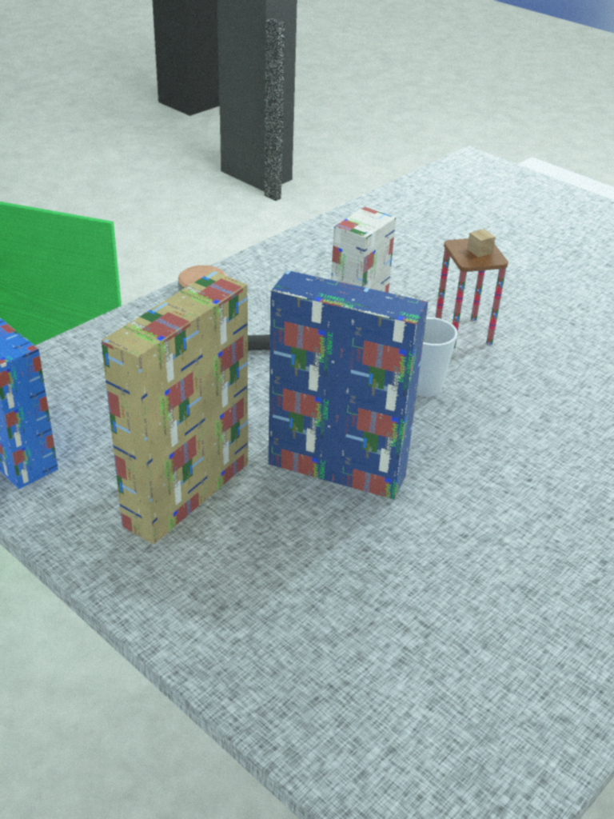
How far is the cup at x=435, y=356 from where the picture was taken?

1.46 meters

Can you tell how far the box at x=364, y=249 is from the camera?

1.59 meters

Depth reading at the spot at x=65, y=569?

1.21 meters

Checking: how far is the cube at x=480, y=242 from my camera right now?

1.53 meters

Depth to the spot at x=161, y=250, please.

3.44 meters

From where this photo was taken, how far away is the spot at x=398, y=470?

1.30 meters

